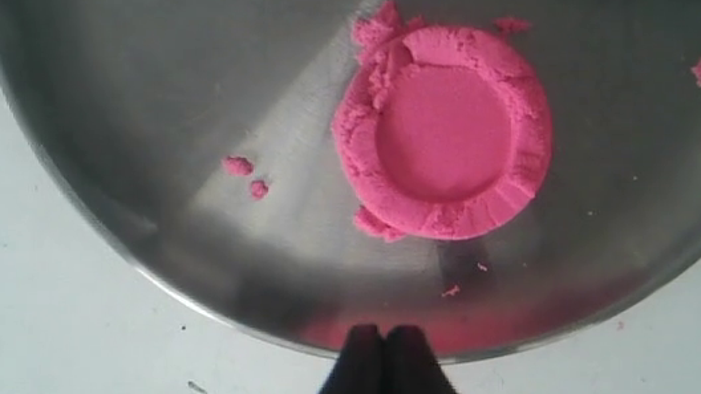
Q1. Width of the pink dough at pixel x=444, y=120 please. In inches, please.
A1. It measures about 2.4 inches.

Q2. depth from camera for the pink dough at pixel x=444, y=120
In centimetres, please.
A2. That's 18.8 centimetres.

